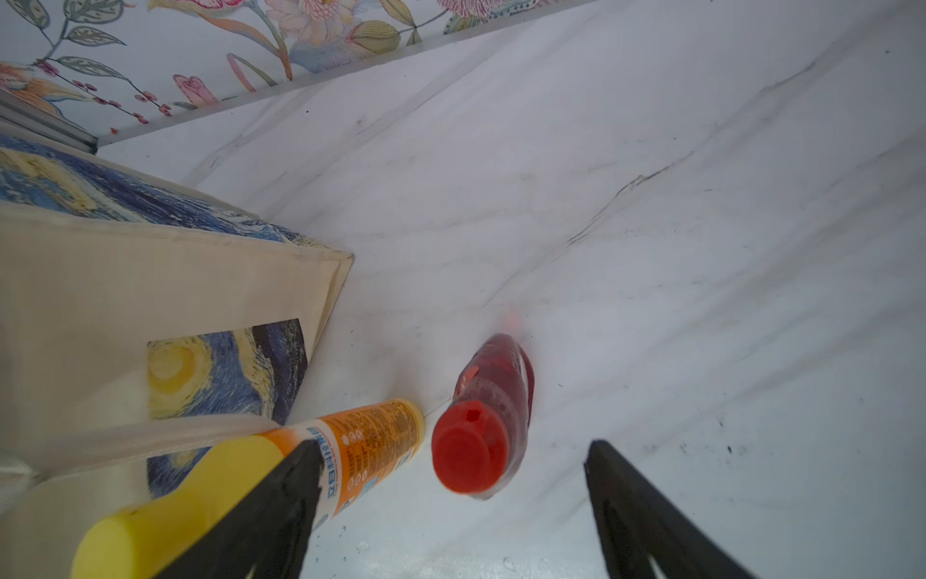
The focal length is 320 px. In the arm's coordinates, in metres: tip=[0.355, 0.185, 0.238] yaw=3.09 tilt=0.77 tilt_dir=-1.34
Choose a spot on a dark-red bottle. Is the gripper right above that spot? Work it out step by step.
Dark-red bottle: at (480, 431)
Spot straight below the gripper: (468, 448)
Offset right in the picture ≈ 0.004 m
Offset up in the picture ≈ 0.005 m
Picture right, in the arm's axes = (cos(yaw), sin(yaw)) = (cos(3.09), sin(3.09)) = (-0.999, 0.052)
Picture up, in the arm's axes = (-sin(yaw), cos(yaw)) = (-0.052, -0.999)
Move = offset right × picture right + offset up × picture up = 0.004 × (-0.999, 0.052) + 0.005 × (-0.052, -0.999) = (-0.004, -0.005) m
New position = tip + move = (0.355, 0.185) + (-0.004, -0.005) = (0.351, 0.180) m
Distance to move = √((-0.004)² + (-0.005)²) = 0.006 m
Lined up (within 0.02 m)? 0.006 < 0.02, so yes
